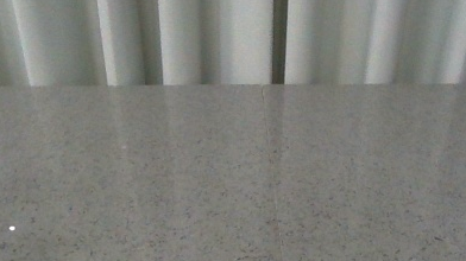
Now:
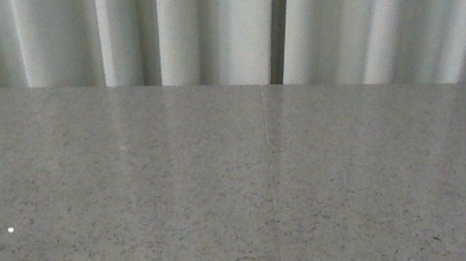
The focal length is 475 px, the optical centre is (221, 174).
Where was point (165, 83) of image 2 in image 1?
[167, 82]
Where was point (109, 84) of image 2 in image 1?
[111, 83]
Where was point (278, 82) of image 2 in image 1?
[280, 82]
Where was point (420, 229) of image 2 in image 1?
[421, 229]
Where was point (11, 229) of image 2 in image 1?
[12, 227]
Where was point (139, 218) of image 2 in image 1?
[141, 217]
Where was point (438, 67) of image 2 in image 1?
[439, 67]
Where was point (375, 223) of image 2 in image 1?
[376, 223]
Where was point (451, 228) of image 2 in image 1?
[452, 228]
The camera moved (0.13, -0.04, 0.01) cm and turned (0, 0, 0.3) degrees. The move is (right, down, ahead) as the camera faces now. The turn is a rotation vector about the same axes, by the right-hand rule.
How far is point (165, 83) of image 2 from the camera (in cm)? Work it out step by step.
Match in image 1: (167, 82)
Lens distortion: small
Without the rotation = (167, 82) rotated by (0, 0, -0.3) degrees = (167, 82)
Parallax in x = 167 - 165 = 2 px, too small to triangulate
Depth by eye ≈ 70.5 cm
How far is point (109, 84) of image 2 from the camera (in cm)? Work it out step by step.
Match in image 1: (111, 83)
Lens distortion: small
Without the rotation = (111, 83) rotated by (0, 0, -0.3) degrees = (111, 84)
Parallax in x = 111 - 109 = 2 px, too small to triangulate
Depth by eye ≈ 70.0 cm
